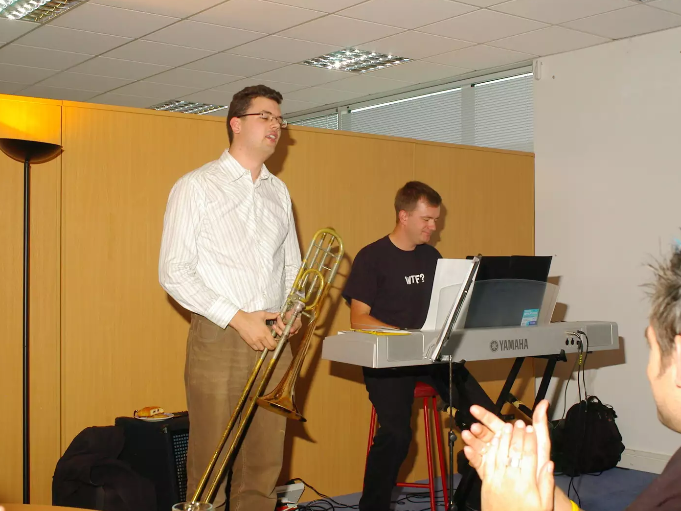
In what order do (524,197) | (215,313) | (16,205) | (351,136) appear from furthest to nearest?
(524,197) > (351,136) > (16,205) > (215,313)

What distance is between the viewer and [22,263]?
10.2ft

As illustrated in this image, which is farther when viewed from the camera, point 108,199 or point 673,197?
point 673,197

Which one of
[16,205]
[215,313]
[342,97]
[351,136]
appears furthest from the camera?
[342,97]

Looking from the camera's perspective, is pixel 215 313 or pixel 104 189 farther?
pixel 104 189

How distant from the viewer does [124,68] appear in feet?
19.5

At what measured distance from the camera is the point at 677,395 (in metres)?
1.06

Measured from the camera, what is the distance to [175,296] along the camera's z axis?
2589 mm

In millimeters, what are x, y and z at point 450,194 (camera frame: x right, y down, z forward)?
(654, -361, 4464)

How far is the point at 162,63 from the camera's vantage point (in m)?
5.79

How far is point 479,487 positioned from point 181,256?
1843 millimetres

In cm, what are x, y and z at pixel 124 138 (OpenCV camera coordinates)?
(-96, -52, 334)

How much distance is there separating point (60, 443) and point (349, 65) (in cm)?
381

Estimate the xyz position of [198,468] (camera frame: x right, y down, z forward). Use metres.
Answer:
(-0.50, 0.74, 2.64)

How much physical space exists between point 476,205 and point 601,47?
53.3 inches

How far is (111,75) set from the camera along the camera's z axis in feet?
20.1

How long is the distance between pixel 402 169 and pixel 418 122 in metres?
2.54

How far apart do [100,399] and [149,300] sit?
0.48 m

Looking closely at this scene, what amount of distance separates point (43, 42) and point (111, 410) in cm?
315

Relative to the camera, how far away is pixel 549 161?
504 cm

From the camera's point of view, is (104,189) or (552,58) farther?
(552,58)

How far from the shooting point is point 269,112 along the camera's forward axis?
9.15ft

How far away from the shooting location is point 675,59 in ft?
14.6
